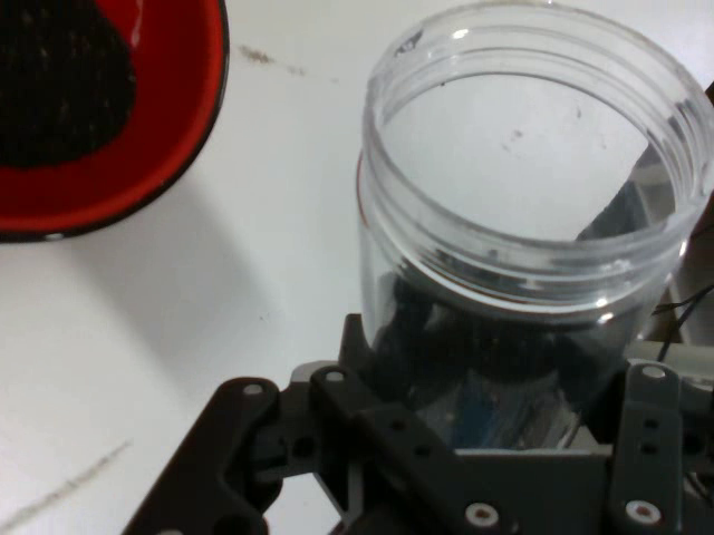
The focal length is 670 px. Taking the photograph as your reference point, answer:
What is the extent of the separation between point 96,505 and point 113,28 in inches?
7.81

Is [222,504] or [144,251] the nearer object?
[222,504]

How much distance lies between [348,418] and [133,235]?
0.204m

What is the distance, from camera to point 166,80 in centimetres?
27.0

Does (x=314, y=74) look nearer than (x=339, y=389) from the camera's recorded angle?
No

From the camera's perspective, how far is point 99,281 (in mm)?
289

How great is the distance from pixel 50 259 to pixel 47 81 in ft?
0.229

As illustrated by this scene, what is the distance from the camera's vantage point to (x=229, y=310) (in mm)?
329

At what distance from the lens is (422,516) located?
0.098m

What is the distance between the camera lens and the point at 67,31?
0.265 metres

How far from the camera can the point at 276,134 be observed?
0.350m

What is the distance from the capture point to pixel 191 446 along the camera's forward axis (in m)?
0.120

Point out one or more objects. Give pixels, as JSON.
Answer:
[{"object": "jar", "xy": [526, 268]}]

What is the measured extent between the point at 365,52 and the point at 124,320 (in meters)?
0.204

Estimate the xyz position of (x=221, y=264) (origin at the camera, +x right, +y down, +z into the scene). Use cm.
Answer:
(-6.6, -0.1, 32.7)

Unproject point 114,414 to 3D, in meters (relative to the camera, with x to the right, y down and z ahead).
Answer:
(-0.104, 0.063, 0.291)

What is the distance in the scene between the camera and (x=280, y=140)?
0.351 meters

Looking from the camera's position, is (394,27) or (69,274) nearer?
(69,274)
